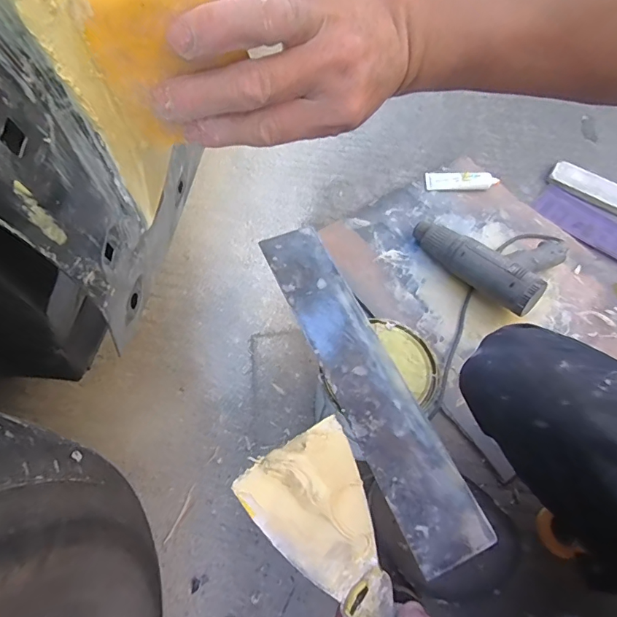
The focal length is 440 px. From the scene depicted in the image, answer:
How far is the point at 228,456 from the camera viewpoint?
0.649 m

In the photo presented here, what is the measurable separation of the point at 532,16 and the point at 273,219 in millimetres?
672

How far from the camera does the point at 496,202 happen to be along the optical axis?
0.923 meters

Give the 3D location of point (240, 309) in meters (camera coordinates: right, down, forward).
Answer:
(-0.119, 0.002, 0.775)

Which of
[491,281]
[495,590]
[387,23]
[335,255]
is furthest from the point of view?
[335,255]

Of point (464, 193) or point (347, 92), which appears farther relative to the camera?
point (464, 193)

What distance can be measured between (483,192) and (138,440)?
802 mm

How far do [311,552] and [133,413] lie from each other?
1.605 feet

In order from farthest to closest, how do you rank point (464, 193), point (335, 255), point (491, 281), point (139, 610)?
point (464, 193), point (335, 255), point (491, 281), point (139, 610)

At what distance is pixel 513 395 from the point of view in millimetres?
459

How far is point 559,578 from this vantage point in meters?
0.574

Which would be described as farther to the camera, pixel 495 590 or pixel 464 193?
pixel 464 193

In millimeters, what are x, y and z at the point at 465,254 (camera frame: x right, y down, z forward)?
(269, -92, 761)

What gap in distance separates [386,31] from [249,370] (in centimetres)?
55.5

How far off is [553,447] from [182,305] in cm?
58.6

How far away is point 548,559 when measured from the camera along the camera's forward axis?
587 mm

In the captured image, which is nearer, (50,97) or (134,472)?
(50,97)

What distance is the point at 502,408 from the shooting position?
1.557ft

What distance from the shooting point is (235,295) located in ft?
2.586

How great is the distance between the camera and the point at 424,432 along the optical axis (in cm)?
51.4

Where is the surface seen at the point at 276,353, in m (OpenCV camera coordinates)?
(-0.054, 0.074, 0.734)

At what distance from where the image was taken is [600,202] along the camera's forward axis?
947 mm

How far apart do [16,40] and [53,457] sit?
0.194m
